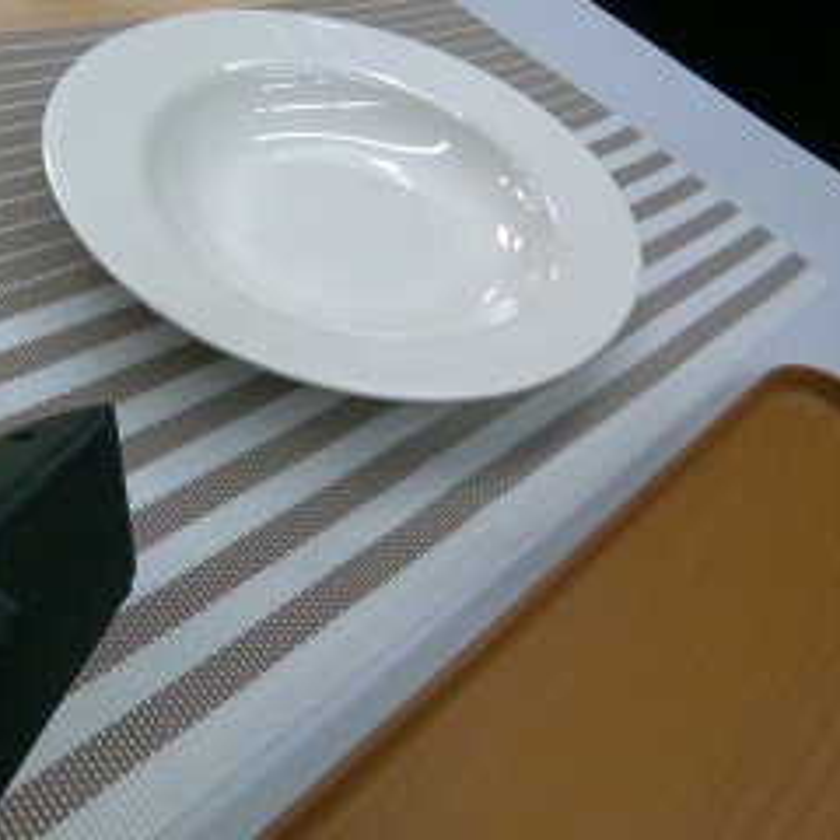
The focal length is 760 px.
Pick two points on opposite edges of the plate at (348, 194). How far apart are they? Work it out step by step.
Actual size ~ 20.3 cm
Edges: (43, 125), (634, 286)
Size in the image = sqrt((634 - 43)**2 + (286 - 125)**2) = 613 px
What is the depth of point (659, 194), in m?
0.39
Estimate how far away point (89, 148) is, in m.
0.24
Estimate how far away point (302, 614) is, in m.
0.20
